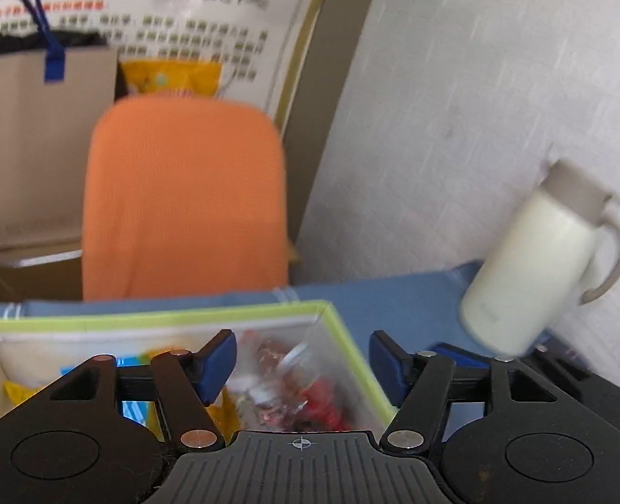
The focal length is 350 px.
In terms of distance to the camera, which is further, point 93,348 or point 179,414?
point 93,348

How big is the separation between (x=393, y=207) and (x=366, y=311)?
1.377 feet

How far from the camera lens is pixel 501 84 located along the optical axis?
505 millimetres

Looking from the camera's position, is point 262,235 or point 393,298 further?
point 262,235

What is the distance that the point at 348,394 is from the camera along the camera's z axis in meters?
0.25

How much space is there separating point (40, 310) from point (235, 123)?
0.43 metres

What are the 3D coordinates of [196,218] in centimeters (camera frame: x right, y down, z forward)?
(-19.5, -5.9, 58.2)

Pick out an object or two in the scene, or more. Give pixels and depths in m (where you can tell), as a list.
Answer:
- paper bag [17,115]
- chair [181,195]: 0.557 m
- rectangular green cardboard box [336,331]: 0.272 m
- jug [534,270]: 0.370 m
- table [393,299]: 0.465 m

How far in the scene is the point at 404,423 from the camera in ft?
0.22

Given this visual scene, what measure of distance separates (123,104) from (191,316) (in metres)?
0.42

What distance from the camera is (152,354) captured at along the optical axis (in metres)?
0.24

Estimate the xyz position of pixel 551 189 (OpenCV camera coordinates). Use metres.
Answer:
(0.295, -0.077, 0.352)

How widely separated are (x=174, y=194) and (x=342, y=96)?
0.60m

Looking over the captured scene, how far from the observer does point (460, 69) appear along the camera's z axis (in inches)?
22.71

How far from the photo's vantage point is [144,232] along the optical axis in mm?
542

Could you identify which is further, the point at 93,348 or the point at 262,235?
the point at 262,235

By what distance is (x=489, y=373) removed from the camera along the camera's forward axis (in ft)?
0.29

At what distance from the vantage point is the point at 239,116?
1.881 ft
